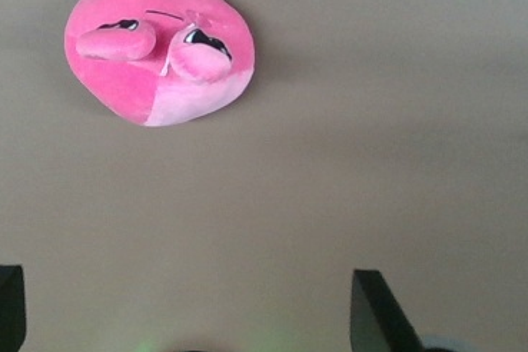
**Question:** fingertips to the pink toy at column 153, row 69, full move in tool frame pls
A) left by 0.049 meters, down by 0.056 meters, forward by 0.314 meters B) right by 0.049 meters, down by 0.056 meters, forward by 0.314 meters C) left by 0.049 meters, up by 0.056 meters, forward by 0.314 meters D) right by 0.049 meters, up by 0.056 meters, forward by 0.314 meters
**Answer:** C

